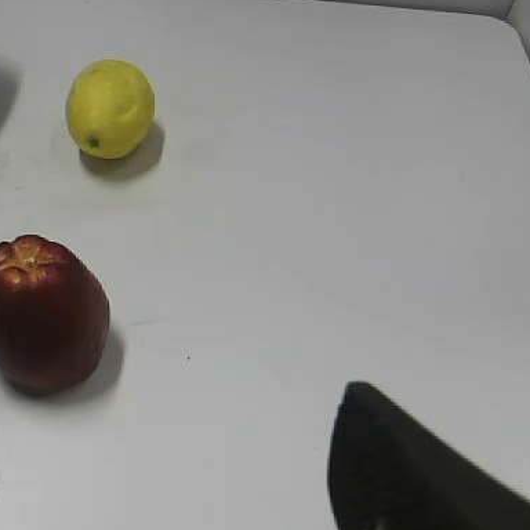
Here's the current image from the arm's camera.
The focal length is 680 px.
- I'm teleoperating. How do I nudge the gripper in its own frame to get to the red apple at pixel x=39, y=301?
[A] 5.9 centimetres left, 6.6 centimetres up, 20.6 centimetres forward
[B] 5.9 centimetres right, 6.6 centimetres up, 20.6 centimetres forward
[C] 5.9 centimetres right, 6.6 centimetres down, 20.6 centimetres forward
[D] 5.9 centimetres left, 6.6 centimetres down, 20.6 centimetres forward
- [D]
